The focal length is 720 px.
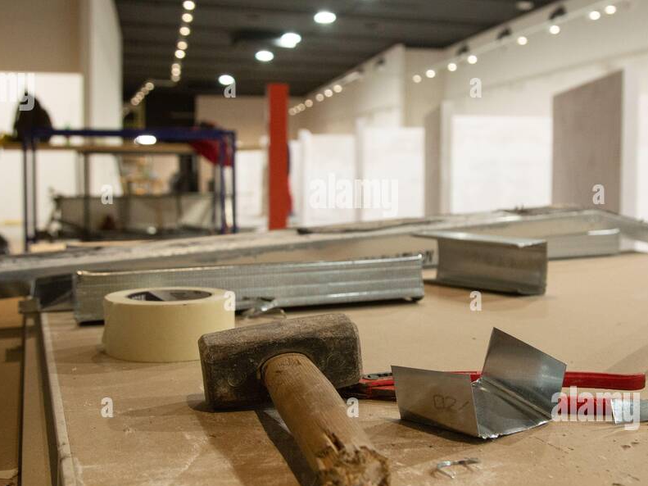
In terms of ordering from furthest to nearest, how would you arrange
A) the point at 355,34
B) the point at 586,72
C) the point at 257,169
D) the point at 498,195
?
1. the point at 257,169
2. the point at 355,34
3. the point at 586,72
4. the point at 498,195

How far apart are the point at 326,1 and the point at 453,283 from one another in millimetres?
8863

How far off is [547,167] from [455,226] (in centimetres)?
522

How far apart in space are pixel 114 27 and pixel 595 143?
8.37 metres

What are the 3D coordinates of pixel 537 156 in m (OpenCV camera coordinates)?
(2.24, -0.91, 7.46)

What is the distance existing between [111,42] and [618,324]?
9320 mm

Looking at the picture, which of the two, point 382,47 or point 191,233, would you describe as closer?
point 191,233

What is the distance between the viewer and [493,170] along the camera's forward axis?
7.28m

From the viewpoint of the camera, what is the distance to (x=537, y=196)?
7535 mm

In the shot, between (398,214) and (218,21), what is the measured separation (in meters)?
4.67

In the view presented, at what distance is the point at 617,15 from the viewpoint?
8.89 metres

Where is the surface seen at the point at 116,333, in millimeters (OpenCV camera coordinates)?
(-381, 167, 1351)

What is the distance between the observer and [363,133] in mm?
8838

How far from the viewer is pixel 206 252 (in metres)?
2.21

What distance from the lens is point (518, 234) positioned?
2.80 metres

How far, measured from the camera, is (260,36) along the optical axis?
1251 cm

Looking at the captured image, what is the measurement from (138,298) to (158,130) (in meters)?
3.71

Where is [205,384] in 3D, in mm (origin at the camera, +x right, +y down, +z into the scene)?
(-164, 196, 1012)

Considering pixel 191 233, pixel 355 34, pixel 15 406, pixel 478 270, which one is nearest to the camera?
pixel 15 406

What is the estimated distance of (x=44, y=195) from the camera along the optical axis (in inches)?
347

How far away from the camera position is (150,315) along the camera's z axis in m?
1.31

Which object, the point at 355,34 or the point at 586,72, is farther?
the point at 355,34

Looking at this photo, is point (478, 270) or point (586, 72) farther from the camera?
point (586, 72)
